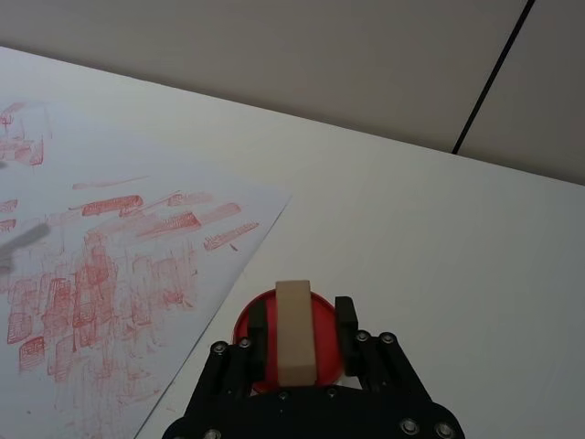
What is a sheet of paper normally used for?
A sheet of paper is normally used for writing, drawing or printing on.
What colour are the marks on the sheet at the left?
The marks on the sheet are red.
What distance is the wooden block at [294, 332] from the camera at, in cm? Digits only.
16.2
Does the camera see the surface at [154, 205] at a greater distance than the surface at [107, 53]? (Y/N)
N
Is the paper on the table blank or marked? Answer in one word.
Marked
